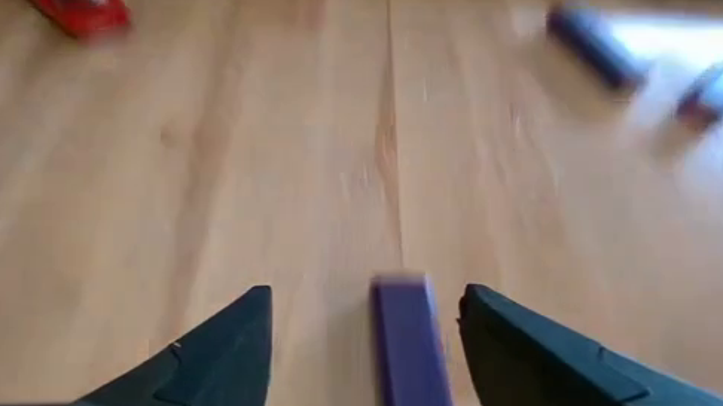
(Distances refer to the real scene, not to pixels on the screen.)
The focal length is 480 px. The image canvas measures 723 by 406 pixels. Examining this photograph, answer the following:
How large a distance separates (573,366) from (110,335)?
169 mm

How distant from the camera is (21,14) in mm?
276

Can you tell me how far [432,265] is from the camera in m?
0.23

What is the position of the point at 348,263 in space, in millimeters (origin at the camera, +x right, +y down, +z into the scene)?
(-6, 28, 217)

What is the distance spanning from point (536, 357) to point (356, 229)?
15.6 centimetres

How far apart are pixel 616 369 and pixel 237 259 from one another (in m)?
0.17

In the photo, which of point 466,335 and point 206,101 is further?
point 206,101

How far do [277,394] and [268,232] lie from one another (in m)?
0.07

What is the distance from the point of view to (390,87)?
299 millimetres

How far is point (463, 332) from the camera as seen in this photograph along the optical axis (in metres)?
0.11

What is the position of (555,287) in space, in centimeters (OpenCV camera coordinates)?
(9.1, 4.0, 23.2)

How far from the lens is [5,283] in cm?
18.1

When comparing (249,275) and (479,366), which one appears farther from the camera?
(249,275)

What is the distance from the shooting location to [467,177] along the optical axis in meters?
0.27

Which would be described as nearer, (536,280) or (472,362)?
(472,362)

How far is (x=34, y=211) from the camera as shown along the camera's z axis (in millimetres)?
202

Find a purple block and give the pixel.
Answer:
[415, 375]

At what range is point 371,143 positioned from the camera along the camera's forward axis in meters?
0.27
